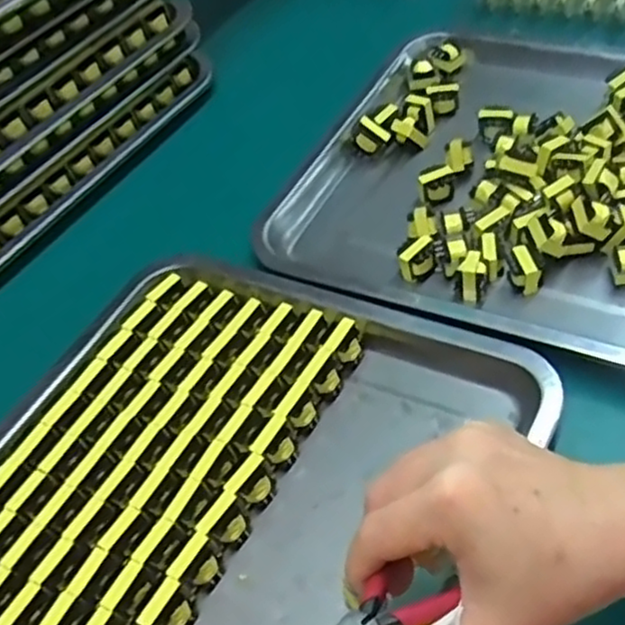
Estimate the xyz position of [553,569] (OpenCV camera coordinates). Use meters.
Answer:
(0.080, 0.085, 0.219)

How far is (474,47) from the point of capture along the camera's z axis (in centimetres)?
59.5

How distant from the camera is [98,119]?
0.601 m

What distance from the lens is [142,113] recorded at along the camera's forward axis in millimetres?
621

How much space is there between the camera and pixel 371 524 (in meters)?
0.248

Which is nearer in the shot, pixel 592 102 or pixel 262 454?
pixel 262 454

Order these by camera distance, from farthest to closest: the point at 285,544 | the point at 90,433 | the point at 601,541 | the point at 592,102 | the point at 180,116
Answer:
the point at 180,116 → the point at 592,102 → the point at 90,433 → the point at 285,544 → the point at 601,541

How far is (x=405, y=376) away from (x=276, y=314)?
0.286 ft

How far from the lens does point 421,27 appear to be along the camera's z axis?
0.645 metres

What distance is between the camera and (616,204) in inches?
17.14

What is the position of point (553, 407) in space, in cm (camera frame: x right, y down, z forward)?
(12.6, 4.9, 35.6)

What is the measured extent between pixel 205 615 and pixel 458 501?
0.595 feet

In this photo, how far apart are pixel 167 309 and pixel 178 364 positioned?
5.0cm

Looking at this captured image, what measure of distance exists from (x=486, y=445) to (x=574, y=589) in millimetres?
57

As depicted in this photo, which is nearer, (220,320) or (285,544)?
(285,544)

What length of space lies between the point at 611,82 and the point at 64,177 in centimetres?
41.7

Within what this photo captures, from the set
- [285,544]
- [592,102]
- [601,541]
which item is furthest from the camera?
[592,102]

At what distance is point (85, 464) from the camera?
1.293 feet

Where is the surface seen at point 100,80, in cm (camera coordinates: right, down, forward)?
(-15.7, -17.2, 58.4)

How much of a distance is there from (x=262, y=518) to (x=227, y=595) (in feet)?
0.143

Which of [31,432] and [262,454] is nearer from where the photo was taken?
[262,454]

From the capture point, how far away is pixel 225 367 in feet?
1.386

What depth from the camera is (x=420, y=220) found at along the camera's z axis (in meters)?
0.460
